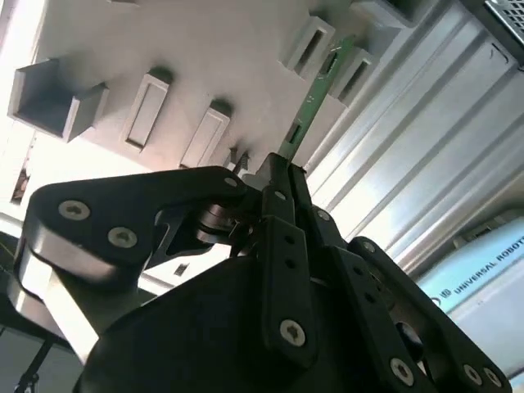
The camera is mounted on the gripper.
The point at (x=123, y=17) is 0.0 cm above the tabletop.
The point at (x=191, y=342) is 20.3 cm above the tabletop.
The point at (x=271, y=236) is 16.8 cm above the tabletop.
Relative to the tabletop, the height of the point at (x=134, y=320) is 20.1 cm.
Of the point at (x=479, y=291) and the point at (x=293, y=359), the point at (x=479, y=291) is lower.
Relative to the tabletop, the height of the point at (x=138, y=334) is 20.4 cm.
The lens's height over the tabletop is 24.1 cm.
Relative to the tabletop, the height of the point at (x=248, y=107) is 0.0 cm.
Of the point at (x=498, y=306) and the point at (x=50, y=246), the point at (x=50, y=246) is higher.
